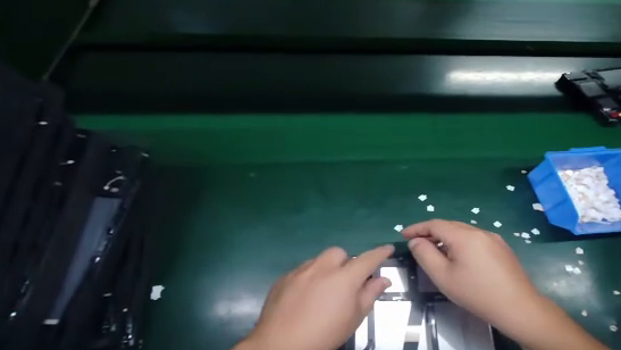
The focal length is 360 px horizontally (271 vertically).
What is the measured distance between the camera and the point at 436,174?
0.459 metres

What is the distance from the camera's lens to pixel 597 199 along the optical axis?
41.8cm

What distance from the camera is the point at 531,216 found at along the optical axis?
0.422 meters

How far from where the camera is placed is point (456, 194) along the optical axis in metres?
0.449

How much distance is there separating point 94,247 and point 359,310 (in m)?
0.227

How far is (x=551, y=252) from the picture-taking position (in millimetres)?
391

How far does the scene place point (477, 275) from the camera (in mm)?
260

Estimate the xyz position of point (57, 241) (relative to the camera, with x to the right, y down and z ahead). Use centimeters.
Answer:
(-18.8, 6.9, 31.1)

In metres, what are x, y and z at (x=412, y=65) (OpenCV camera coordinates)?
(0.183, -0.255, 0.638)

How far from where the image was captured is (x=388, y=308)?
1.101ft

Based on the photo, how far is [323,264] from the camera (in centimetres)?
32.1

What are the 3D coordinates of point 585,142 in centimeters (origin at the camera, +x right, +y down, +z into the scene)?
(42.8, -7.0, 50.2)

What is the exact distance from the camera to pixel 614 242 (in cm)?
39.3
